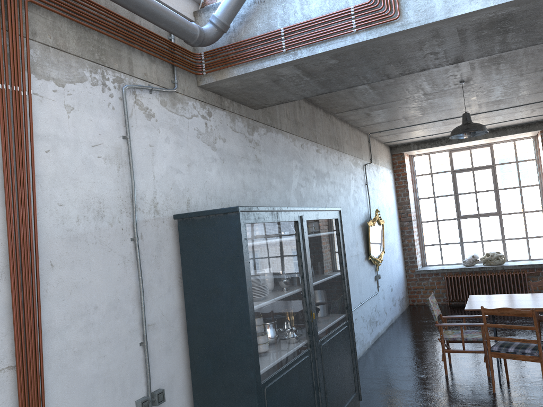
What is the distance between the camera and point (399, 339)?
27.0 ft

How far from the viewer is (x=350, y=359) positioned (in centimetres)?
514

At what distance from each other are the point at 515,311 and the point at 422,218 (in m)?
7.01

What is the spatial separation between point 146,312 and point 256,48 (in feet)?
7.30

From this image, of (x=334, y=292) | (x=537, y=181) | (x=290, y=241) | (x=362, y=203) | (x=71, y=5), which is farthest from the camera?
(x=537, y=181)

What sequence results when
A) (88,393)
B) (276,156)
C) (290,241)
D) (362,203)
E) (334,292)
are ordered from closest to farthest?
(88,393)
(290,241)
(334,292)
(276,156)
(362,203)

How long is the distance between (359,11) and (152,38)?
156 centimetres

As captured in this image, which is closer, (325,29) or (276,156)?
(325,29)

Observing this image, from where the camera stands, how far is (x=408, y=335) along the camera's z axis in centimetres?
843

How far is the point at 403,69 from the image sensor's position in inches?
167

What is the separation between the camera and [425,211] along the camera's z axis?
12.0 metres

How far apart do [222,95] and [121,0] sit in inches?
60.7

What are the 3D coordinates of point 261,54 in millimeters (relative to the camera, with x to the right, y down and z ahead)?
(-84, -1211, 3816)

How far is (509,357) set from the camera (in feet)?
17.3

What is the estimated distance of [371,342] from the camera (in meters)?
8.07

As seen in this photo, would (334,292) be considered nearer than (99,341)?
No

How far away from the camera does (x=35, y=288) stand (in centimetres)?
249

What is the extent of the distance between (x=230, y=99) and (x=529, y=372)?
198 inches

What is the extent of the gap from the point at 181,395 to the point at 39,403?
4.08 ft

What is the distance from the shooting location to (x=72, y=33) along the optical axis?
2.92 m

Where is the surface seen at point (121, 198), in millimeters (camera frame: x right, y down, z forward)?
(-999, -33, 3125)

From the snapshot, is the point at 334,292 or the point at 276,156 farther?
the point at 276,156

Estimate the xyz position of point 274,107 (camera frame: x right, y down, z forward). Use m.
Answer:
(0.04, -1.13, 5.57)
